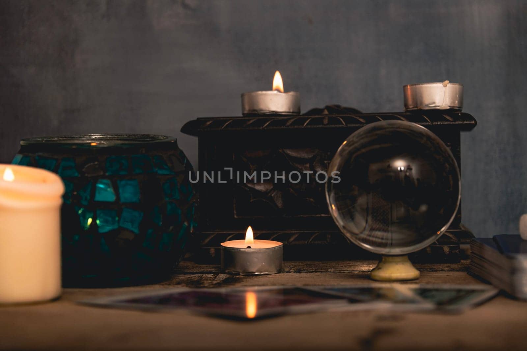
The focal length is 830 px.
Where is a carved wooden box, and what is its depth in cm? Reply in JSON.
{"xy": [303, 197], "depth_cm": 56.6}
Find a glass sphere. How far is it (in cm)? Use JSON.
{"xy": [393, 188], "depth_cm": 48.1}
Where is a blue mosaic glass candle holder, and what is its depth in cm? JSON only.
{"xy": [118, 205], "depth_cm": 47.1}
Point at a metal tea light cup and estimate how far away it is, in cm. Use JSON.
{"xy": [252, 260], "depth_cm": 51.6}
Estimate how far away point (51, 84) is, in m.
0.709
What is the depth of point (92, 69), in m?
0.708
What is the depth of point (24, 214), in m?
0.436
